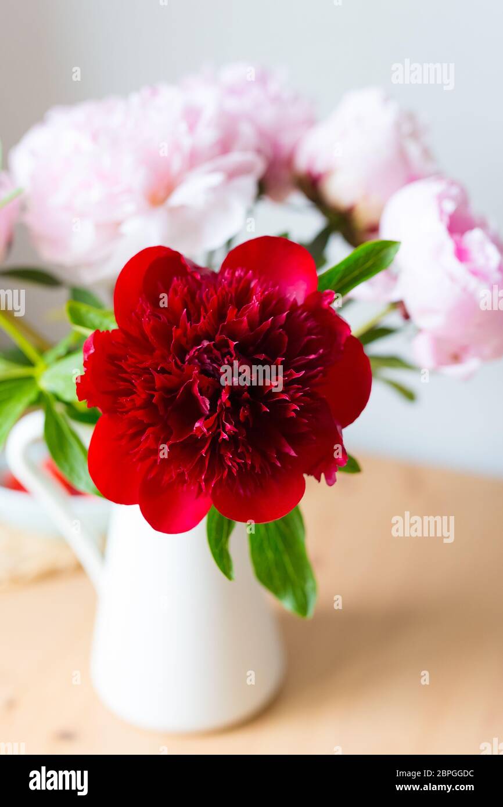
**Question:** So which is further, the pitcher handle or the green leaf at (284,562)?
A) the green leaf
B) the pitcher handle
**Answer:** B

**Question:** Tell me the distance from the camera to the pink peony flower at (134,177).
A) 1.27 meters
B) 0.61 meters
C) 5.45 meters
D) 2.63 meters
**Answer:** B

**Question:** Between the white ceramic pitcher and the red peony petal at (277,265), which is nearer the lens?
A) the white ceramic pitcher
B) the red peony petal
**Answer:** B

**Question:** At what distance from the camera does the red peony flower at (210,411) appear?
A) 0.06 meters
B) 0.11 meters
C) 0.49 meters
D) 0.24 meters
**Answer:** C

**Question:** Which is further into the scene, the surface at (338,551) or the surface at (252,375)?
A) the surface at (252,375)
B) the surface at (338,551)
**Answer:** B

